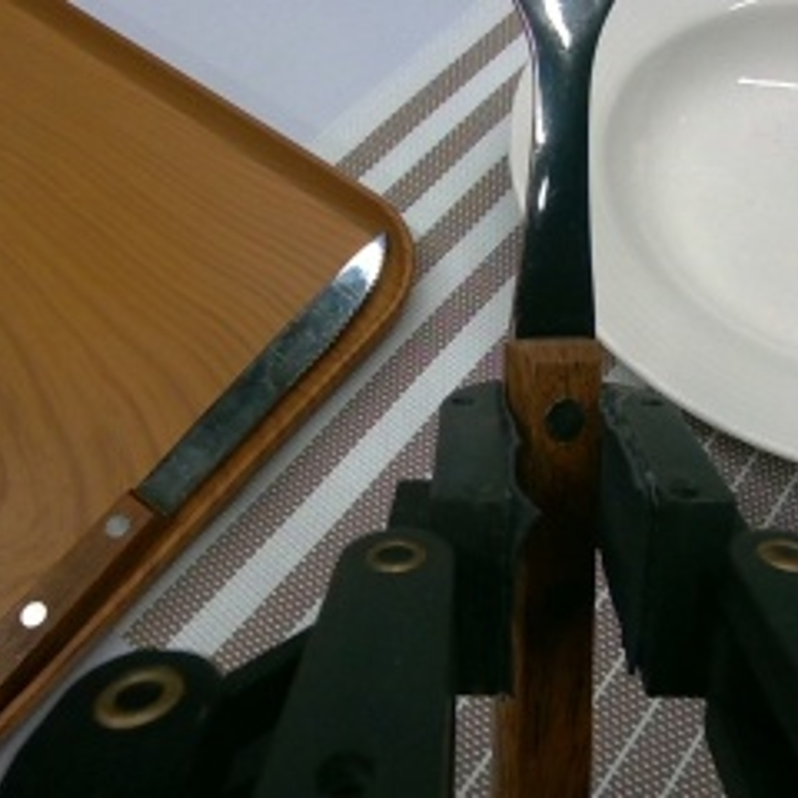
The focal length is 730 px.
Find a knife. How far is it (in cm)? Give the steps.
Position in the image: (101, 573)
Opposite edges: (111, 510), (165, 563)
Size in the image = √((165 − 111)² + (563 − 510)²) = 76 px
Physical size ≈ 2.0 cm
Distance from the camera = focal length × physical size ÷ size in the image = 730 × 2.0 ÷ 76 = 19.2 cm
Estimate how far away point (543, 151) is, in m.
0.091
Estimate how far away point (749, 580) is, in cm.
6.5
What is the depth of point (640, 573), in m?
0.074
